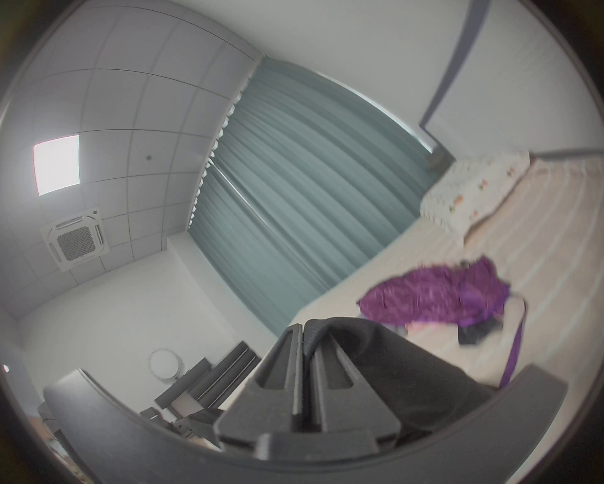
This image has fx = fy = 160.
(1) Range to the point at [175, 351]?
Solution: Around 1819 mm
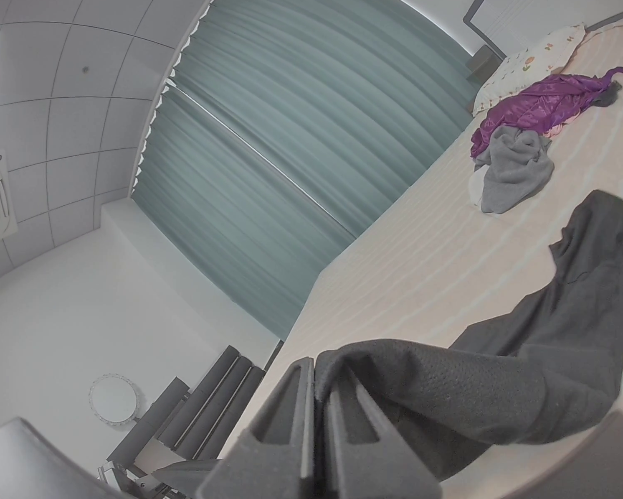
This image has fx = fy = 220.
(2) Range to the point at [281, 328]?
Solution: Around 2512 mm
